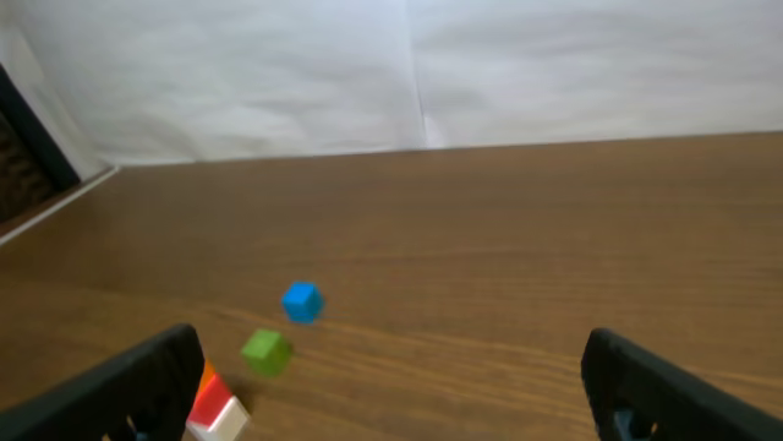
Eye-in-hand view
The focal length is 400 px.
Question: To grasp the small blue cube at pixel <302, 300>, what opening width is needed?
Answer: 37 millimeters

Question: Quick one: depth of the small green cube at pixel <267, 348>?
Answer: 334 millimeters

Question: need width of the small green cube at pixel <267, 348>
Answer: 38 millimeters

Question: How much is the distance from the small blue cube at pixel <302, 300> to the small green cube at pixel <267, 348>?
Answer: 57 millimeters

